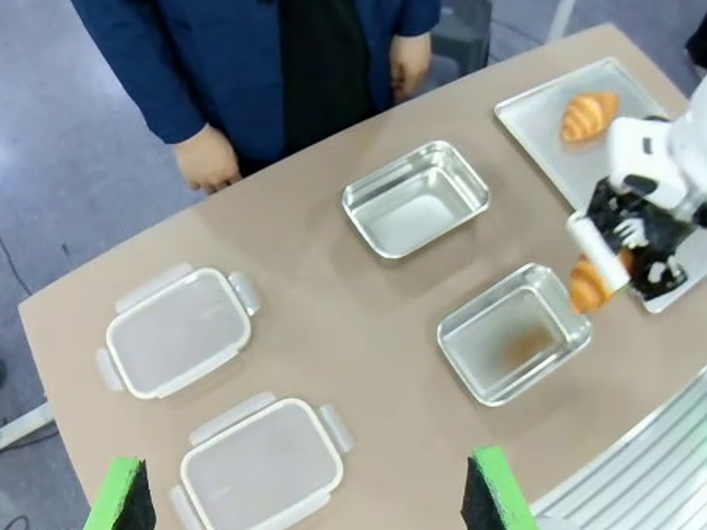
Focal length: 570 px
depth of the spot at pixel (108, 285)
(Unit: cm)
roughly 76.7 centimeters
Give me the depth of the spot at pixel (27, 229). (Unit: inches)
roughly 71.5 inches
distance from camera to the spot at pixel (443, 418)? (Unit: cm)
roughly 69.5 centimeters
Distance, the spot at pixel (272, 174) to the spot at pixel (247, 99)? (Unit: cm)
roughly 12.1 centimeters
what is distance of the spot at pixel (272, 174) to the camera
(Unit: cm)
roughly 83.8 centimeters
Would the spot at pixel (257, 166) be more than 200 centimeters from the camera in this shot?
no
